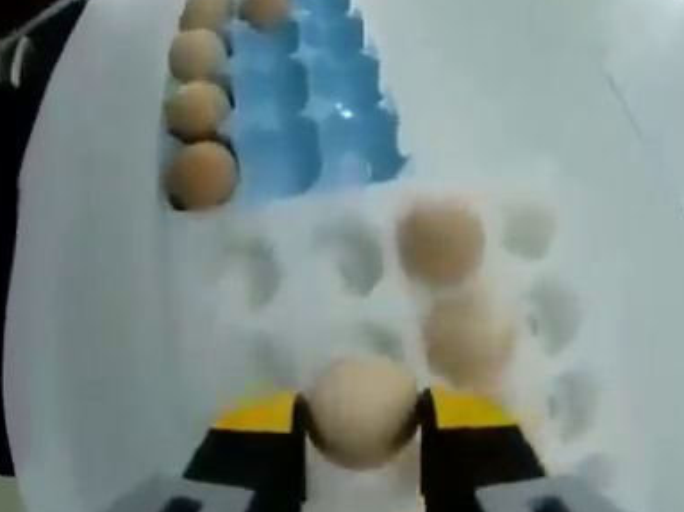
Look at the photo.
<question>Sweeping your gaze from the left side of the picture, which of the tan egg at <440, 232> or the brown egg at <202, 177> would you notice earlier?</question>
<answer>the brown egg</answer>
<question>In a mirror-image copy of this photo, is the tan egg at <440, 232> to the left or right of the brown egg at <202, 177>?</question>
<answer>left</answer>
